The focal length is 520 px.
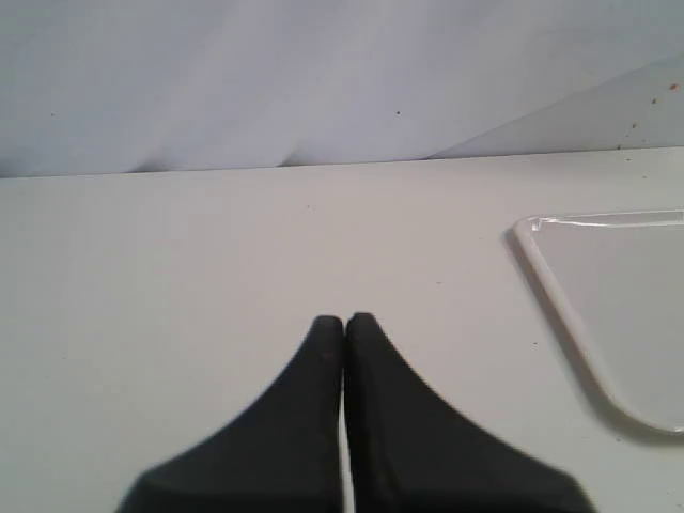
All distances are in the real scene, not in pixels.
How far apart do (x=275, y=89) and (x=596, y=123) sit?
38.9 cm

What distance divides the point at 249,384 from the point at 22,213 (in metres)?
0.389

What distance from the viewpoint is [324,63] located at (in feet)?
1.864

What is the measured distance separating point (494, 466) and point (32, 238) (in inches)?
23.26

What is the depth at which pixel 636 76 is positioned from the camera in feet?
1.990

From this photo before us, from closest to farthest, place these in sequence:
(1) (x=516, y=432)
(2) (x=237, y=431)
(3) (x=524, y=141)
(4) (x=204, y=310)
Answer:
(2) (x=237, y=431) < (1) (x=516, y=432) < (4) (x=204, y=310) < (3) (x=524, y=141)

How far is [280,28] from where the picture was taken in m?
0.540

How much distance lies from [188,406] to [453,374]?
0.182 meters

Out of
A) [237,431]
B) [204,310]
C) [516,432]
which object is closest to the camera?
[237,431]

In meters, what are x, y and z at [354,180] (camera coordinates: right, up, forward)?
(0.017, 0.063, 0.627)

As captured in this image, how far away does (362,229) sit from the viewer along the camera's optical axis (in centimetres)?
53.3

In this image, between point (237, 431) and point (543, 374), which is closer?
point (237, 431)

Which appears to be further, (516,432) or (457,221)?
(457,221)

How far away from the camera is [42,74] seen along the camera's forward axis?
555mm

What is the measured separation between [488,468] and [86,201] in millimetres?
630

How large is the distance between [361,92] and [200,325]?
31.8 cm

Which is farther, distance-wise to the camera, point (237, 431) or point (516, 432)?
point (516, 432)

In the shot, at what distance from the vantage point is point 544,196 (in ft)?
1.885

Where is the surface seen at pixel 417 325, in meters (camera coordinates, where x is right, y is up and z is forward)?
(0.060, -0.072, 0.410)

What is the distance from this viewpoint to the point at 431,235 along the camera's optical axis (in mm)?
517

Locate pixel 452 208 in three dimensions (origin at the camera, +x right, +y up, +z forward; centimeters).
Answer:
(11.9, 2.5, 55.8)

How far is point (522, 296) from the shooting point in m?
0.434

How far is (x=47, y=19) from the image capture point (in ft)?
1.705
